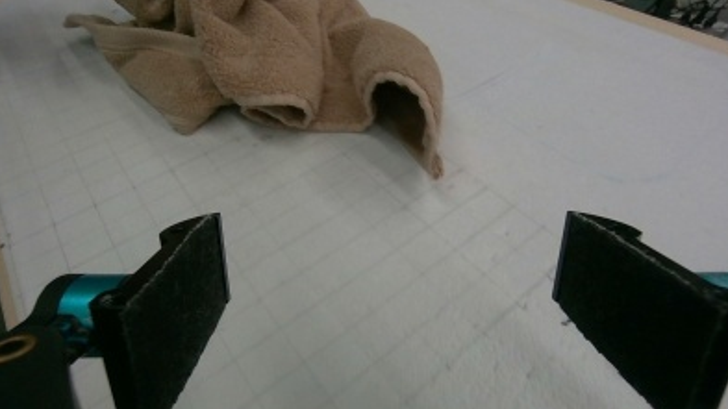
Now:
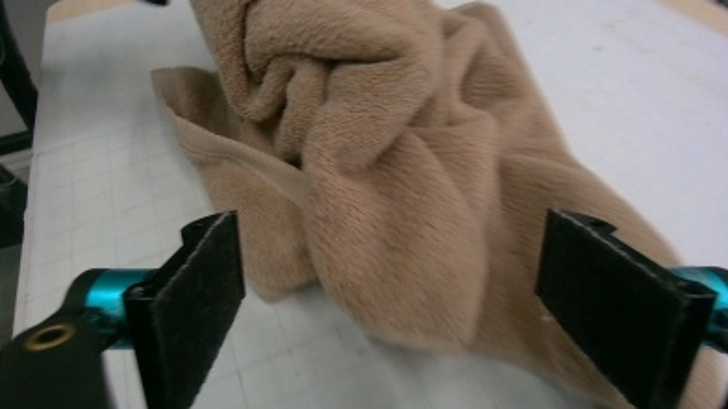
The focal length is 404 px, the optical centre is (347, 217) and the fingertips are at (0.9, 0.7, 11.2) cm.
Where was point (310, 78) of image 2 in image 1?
out of view
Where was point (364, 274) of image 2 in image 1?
[241, 69]
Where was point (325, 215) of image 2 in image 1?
[210, 39]
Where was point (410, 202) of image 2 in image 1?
[264, 32]
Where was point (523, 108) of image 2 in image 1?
out of view
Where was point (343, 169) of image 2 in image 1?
[217, 14]
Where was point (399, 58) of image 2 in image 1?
out of view
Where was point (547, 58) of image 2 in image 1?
out of view
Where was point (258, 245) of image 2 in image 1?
[172, 86]
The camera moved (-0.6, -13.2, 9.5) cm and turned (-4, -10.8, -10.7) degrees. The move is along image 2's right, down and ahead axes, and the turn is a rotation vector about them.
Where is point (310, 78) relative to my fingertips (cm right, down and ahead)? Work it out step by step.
In image 1: out of view, so can't triangulate
Depth ≈ 18.1 cm
Right of the camera = (x − centre x) × depth ÷ focal length = (310 − 347) × 18.1 ÷ 404 = -1.7 cm
Down from the camera = (y − centre y) × depth ÷ focal length = (78 − 217) × 18.1 ÷ 404 = -6.2 cm
Offset = (right, down, depth) − fingertips = (-1.7, -6.2, 18.1) − (0.9, 0.7, 11.2) = (-2.6, -6.9, 6.9) cm
Between the fingers? no
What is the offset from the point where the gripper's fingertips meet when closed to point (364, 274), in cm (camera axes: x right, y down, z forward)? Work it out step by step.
In image 1: (241, 69)
Lens distortion: small
With the camera's turn undone = (241, 69) rotated by (4, 10.8, 10.7) degrees = (349, 30)
Shift in y = 30 − 274 = -244 px
Pixels from centre = 30 − 217 = -187 px
Depth = (focal length × move down − pixels from centre × move ahead) ÷ shift = (404 × (-13.2) − (-187) × 9.5) ÷ (-244) = (-5332.8 − (-1776.5)) ÷ (-244) = -3556.3 ÷ (-244) = 14.6 cm
Right of the camera = (x − centre x) × depth ÷ focal length = (364 − 347) × 14.6 ÷ 404 = 0.6 cm
Down from the camera = (y − centre y) × depth ÷ focal length = (274 − 217) × 14.6 ÷ 404 = 2.1 cm
Offset = (right, down, depth) − fingertips = (0.6, 2.1, 14.6) − (0.9, 0.7, 11.2) = (-0.3, 1.4, 3.4) cm
Between the fingers? no
